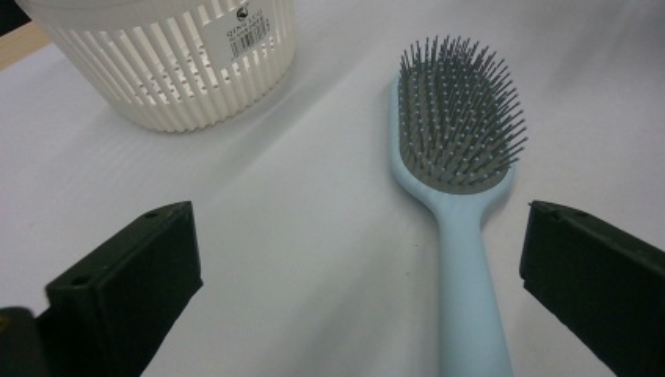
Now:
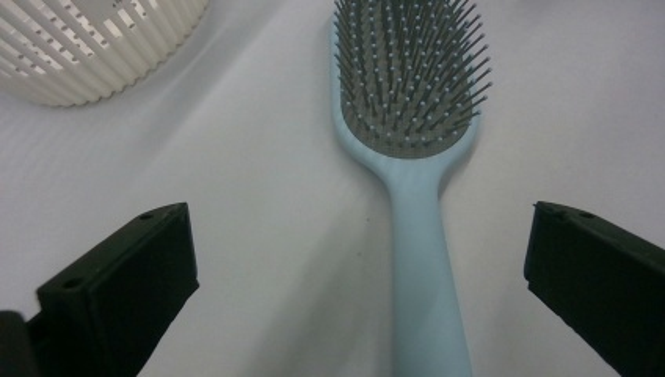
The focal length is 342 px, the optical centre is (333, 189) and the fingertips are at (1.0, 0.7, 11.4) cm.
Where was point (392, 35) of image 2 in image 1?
[446, 96]
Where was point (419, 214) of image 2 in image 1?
[465, 240]
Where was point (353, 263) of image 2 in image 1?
[402, 280]
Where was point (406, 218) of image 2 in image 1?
[453, 242]
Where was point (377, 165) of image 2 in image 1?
[428, 198]
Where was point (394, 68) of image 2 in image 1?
[448, 120]
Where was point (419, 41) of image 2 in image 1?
[468, 102]
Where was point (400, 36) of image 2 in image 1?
[452, 98]
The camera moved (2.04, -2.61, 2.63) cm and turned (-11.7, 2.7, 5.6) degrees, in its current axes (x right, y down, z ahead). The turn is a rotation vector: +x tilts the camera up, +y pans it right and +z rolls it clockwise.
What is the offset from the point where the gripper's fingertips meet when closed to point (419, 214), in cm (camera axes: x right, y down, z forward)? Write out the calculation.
Same point in image 1: (465, 240)
Lens distortion: small
Corrected for the turn = (465, 240) rotated by (11.7, -2.7, -5.6) degrees = (447, 158)
Shift in y = 158 - 214 = -56 px
Pixels from centre = 158 - 189 = -31 px
Depth = (focal length · move down - pixels from centre · move ahead) / shift = (342 · (-2.61) - (-31) · 2.63) / (-56) = (-892.62 - (-81.53)) / (-56) = -811.09 / (-56) = 14.5 cm
Right of the camera = (x - centre x) · depth / focal length = (419 - 333) · 14.5 / 342 = 3.6 cm
Down from the camera = (y - centre y) · depth / focal length = (214 - 189) · 14.5 / 342 = 1.1 cm
From the fingertips = (right, down, depth) - fingertips = (3.6, 1.1, 14.5) - (1.0, 0.7, 11.4) = (2.6, 0.4, 3.1) cm
Between the fingers? no
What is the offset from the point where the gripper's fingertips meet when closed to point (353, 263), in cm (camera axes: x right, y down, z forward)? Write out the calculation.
Same point in image 1: (402, 280)
Lens distortion: small
Corrected for the turn = (402, 280) rotated by (11.7, -2.7, -5.6) degrees = (388, 202)
Shift in y = 202 - 263 = -61 px
Pixels from centre = 202 - 189 = 13 px
Depth = (focal length · move down - pixels from centre · move ahead) / shift = (342 · (-2.61) - 13 · 2.63) / (-61) = (-892.62 - 34.19) / (-61) = -926.81 / (-61) = 15.2 cm
Right of the camera = (x - centre x) · depth / focal length = (353 - 333) · 15.2 / 342 = 0.9 cm
Down from the camera = (y - centre y) · depth / focal length = (263 - 189) · 15.2 / 342 = 3.3 cm
From the fingertips = (right, down, depth) - fingertips = (0.9, 3.3, 15.2) - (1.0, 0.7, 11.4) = (-0.1, 2.6, 3.8) cm
Between the fingers? no
